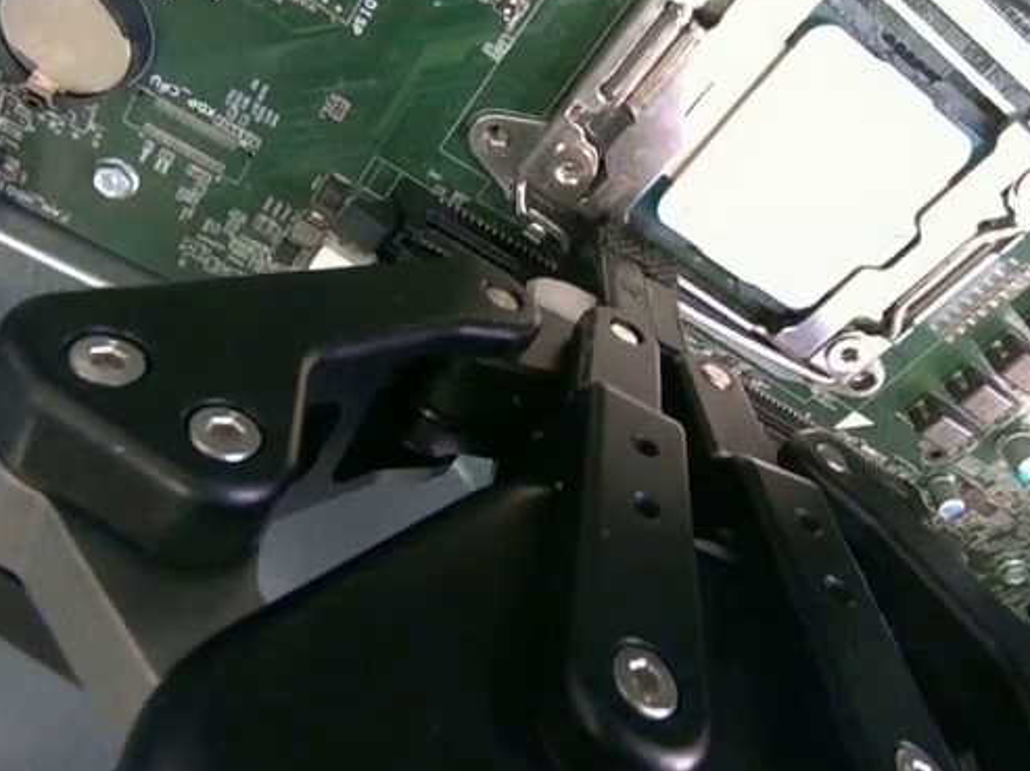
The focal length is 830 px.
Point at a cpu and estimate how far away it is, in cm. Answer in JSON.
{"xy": [832, 157], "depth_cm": 14.1}
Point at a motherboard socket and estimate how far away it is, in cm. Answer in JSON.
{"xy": [602, 105], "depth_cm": 13.9}
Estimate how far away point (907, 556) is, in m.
0.106
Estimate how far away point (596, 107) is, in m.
0.139
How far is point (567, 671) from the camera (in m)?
0.063
